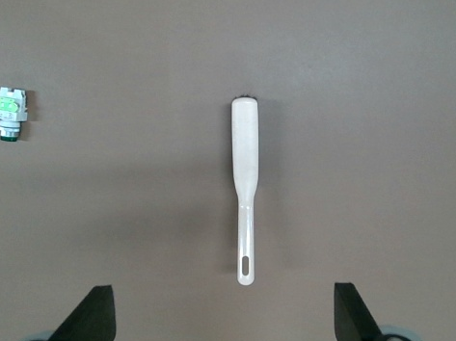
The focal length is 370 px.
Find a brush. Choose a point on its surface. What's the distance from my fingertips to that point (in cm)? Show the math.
Where the fingertips would meet: pixel (224, 290), depth ≈ 16.4 cm
Brush: pixel (245, 196), depth ≈ 57.8 cm
Forward = object depth − fingertip depth = 57.8 − 16.4 = 41.4 cm
Right of the fingertips ≈ 0.5 cm
Down from the fingertips ≈ 0.6 cm
Straight-line distance = √(forward² + right² + down²) = √(41.4² + 0.5² + 0.6²) = 41.4 cm
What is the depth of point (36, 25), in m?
0.584
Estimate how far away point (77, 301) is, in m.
0.642
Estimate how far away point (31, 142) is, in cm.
60.8
